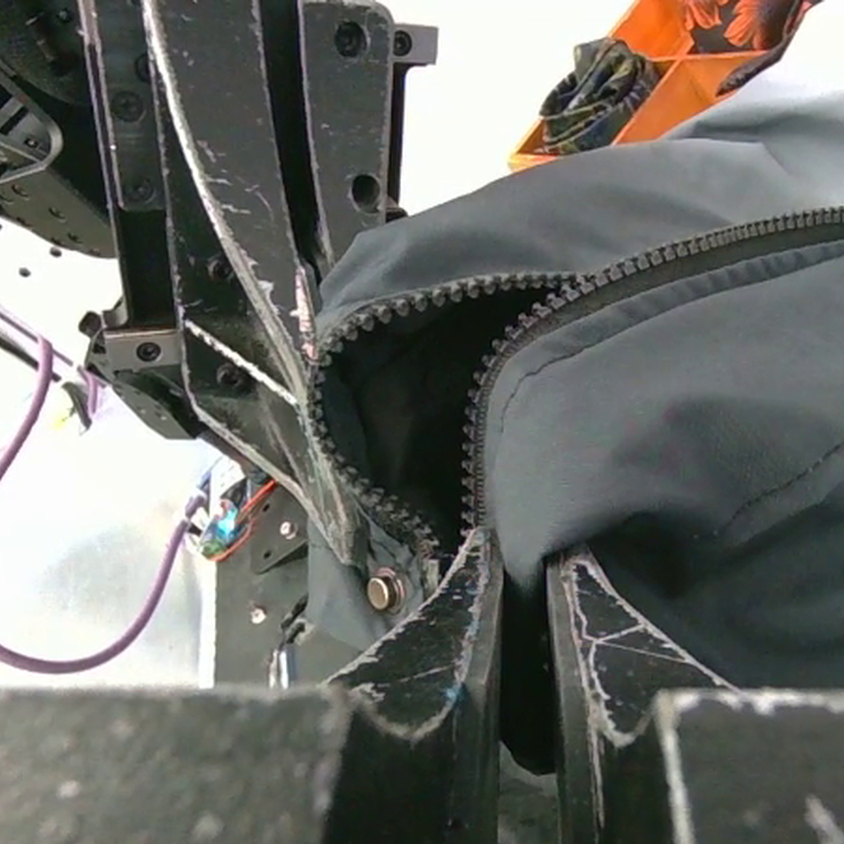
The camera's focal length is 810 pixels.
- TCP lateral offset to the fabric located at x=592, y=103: 34mm right
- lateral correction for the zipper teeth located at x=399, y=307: Left
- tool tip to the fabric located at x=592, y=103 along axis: 369mm
